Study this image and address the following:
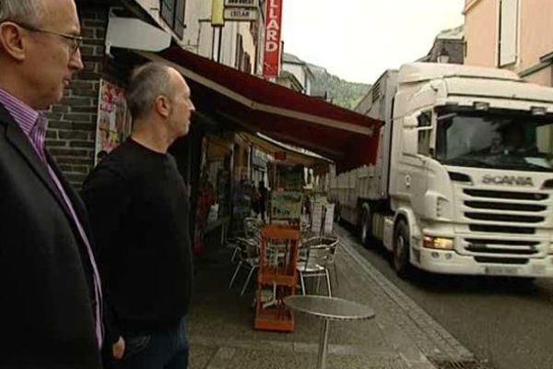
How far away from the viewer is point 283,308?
6418mm

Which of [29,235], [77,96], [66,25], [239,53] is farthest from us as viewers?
[239,53]

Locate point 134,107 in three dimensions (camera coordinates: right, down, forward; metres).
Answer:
(-0.62, -0.34, 2.57)

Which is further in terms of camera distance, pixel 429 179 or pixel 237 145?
pixel 237 145

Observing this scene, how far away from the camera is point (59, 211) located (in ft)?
4.51

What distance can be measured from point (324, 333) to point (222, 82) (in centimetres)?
339

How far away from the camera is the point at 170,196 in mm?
2381

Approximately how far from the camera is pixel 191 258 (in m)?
2.48

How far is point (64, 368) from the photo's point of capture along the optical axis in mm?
1331

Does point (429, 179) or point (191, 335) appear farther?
point (429, 179)

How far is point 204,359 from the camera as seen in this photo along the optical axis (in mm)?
5184

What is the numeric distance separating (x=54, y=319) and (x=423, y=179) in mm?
8487

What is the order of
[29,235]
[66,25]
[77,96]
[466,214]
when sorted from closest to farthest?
[29,235]
[66,25]
[77,96]
[466,214]

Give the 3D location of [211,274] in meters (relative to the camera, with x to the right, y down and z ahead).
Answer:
(-1.05, 1.45, 9.52)

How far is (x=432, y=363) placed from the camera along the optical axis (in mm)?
5457

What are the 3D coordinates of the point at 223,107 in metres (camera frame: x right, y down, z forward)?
(-0.77, -1.12, 8.52)

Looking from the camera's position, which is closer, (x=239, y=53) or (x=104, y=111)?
(x=104, y=111)

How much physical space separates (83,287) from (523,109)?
8.90m

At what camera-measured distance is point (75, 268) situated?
4.50 feet

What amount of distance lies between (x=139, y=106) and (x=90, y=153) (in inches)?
123

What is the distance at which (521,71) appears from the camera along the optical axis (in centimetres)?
1784

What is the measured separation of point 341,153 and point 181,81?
285 inches

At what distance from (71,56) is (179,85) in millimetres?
951
